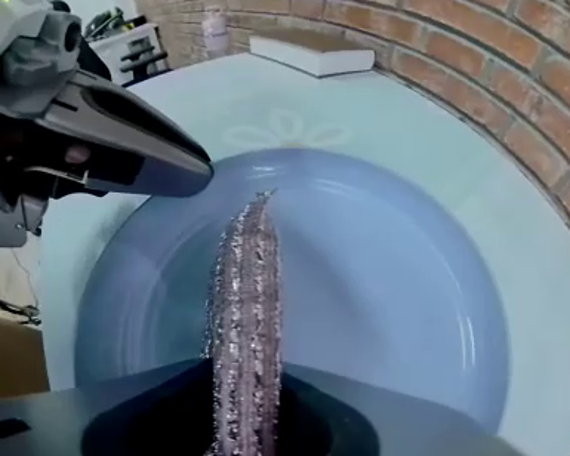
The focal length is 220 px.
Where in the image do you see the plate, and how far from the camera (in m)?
(409, 298), 0.140 m

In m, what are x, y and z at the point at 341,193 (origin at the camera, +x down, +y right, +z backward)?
(-0.026, 0.043, -0.173)

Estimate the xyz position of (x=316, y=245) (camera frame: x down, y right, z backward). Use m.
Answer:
(0.012, 0.021, -0.156)

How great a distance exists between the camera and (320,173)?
0.170m

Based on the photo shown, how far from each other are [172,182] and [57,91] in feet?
0.251

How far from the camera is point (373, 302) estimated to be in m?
0.138

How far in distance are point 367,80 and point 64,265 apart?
50.7 centimetres

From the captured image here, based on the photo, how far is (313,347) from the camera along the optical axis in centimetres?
12.0

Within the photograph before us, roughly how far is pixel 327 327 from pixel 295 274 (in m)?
0.038

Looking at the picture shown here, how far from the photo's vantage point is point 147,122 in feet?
0.364

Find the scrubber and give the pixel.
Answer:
(246, 298)

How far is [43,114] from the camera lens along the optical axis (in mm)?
54

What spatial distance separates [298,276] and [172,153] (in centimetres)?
10.4

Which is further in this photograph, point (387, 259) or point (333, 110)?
point (333, 110)

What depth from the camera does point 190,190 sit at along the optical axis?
0.128m

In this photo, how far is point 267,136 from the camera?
23.5 cm

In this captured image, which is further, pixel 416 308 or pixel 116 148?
pixel 416 308

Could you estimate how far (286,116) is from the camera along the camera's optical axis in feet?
0.867

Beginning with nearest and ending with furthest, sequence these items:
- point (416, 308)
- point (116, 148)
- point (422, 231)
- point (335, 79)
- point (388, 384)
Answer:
point (116, 148), point (388, 384), point (416, 308), point (422, 231), point (335, 79)
